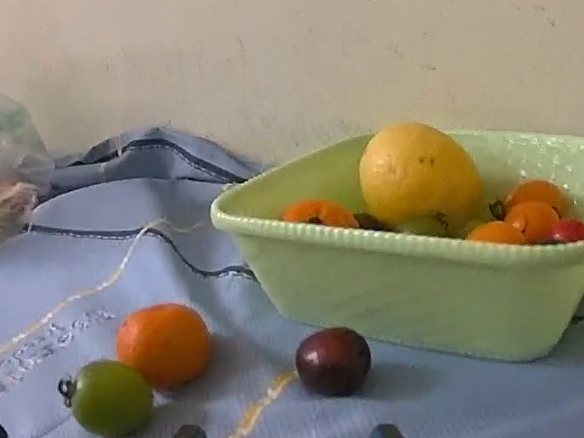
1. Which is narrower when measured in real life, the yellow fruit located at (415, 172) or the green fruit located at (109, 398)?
green fruit
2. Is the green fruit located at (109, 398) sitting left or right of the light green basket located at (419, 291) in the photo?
left
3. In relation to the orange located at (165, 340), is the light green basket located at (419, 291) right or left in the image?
right
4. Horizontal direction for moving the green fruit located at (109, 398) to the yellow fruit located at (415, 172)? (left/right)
right
